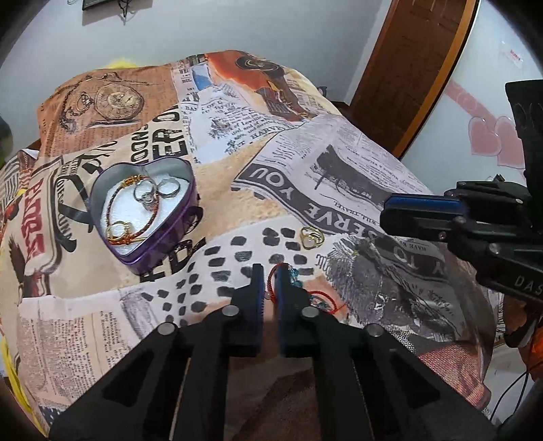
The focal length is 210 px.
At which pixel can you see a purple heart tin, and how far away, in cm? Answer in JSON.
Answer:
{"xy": [143, 210], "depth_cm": 14.4}

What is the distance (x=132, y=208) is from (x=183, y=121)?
6.67 inches

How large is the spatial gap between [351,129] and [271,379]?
14.63 inches

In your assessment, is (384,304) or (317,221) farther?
(317,221)

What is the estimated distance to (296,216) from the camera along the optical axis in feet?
0.52

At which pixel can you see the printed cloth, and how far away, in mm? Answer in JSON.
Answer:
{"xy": [339, 163], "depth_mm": 246}

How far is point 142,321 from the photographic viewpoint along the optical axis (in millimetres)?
113

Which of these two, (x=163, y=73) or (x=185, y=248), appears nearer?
(x=185, y=248)

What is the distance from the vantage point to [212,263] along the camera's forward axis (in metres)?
0.12

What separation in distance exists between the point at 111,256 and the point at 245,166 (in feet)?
0.49

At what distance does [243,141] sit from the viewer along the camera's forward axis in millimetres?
228

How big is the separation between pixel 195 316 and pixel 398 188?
276mm

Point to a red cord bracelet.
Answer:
[326, 299]

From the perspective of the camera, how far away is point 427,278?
0.12 metres

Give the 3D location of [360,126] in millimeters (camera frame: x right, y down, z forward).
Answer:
(907, -943, 1857)

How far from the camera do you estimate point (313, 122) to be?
1.009 ft

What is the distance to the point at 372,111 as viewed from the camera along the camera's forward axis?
65.23 inches

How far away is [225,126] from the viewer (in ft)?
0.82

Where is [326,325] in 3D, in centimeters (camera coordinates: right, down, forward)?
(2.1, 4.1, 7.1)

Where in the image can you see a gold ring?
[312, 237]

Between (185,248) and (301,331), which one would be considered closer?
(301,331)
